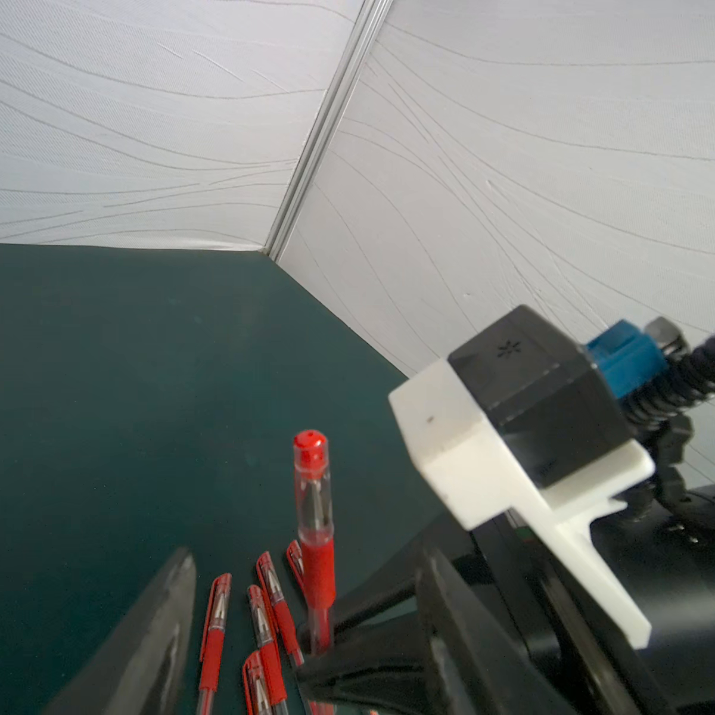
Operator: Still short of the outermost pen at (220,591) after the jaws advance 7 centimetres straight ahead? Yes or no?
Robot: yes
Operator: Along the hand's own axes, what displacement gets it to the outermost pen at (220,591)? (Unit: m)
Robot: 0.057 metres left / 0.175 metres down / 0.110 metres forward
